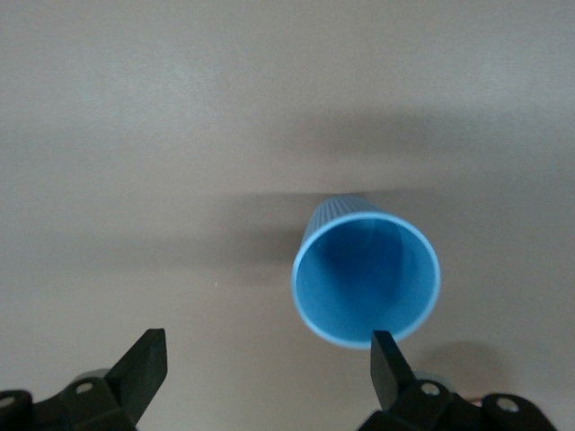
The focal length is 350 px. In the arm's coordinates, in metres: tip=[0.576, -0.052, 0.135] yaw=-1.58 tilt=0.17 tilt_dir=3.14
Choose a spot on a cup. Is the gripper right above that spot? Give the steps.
Cup: pixel (366, 271)
Going straight down, the gripper lands at: (278, 248)
Offset right in the image ≈ 0.071 m
Offset up in the image ≈ -0.010 m
Image right, in the arm's axes = (cos(yaw), sin(yaw)) = (cos(-1.58), sin(-1.58)) = (-0.009, -1.000)
Image up, in the arm's axes = (-sin(yaw), cos(yaw)) = (1.000, -0.009)
Move = offset right × image right + offset up × image up = 0.071 × (-0.009, -1.000) + (-0.010) × (1.000, -0.009) = (-0.011, -0.071) m
Target = tip + move = (0.576, -0.052) + (-0.011, -0.071) = (0.565, -0.123) m
Distance to move = √((-0.011)² + (-0.071)²) = 0.072 m
Lined up (within 0.02 m)? 0.072 ≥ 0.02, so no
